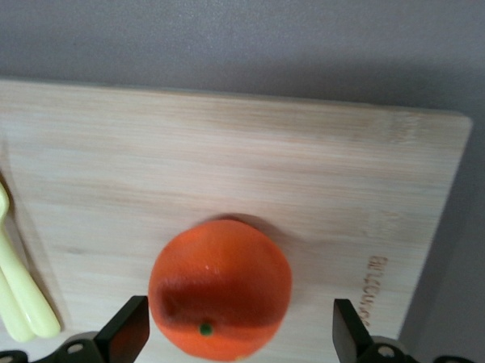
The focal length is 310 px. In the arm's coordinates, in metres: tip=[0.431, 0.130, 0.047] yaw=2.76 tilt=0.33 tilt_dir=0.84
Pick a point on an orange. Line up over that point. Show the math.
Orange: at (219, 288)
Going straight down, the gripper lands at: (241, 315)
Offset right in the picture: about -0.007 m
Offset up in the picture: about 0.025 m
Picture right, in the arm's axes = (cos(yaw), sin(yaw)) = (cos(2.76), sin(2.76)) = (-0.928, 0.372)
Picture up, in the arm's axes = (-sin(yaw), cos(yaw)) = (-0.372, -0.928)
Move = offset right * picture right + offset up * picture up = -0.007 * (-0.928, 0.372) + 0.025 * (-0.372, -0.928) = (-0.003, -0.026) m
New position = tip + move = (0.431, 0.130) + (-0.003, -0.026) = (0.428, 0.104) m
Distance to move = sqrt((-0.003)^2 + (-0.026)^2) = 0.026 m
Lined up before moving (within 0.02 m)? 0.026 >= 0.02, so no
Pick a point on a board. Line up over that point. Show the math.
Board: at (242, 160)
Going straight down, the gripper lands at: (241, 315)
Offset right in the picture: about -0.002 m
Offset up in the picture: about 0.074 m
Picture right, in the arm's axes = (cos(yaw), sin(yaw)) = (cos(2.76), sin(2.76)) = (-0.928, 0.372)
Picture up, in the arm's axes = (-sin(yaw), cos(yaw)) = (-0.372, -0.928)
Move = offset right * picture right + offset up * picture up = -0.002 * (-0.928, 0.372) + 0.074 * (-0.372, -0.928) = (-0.026, -0.069) m
New position = tip + move = (0.431, 0.130) + (-0.026, -0.069) = (0.405, 0.061) m
Distance to move = sqrt((-0.026)^2 + (-0.069)^2) = 0.074 m
Lined up before moving (within 0.02 m)? 0.074 >= 0.02, so no
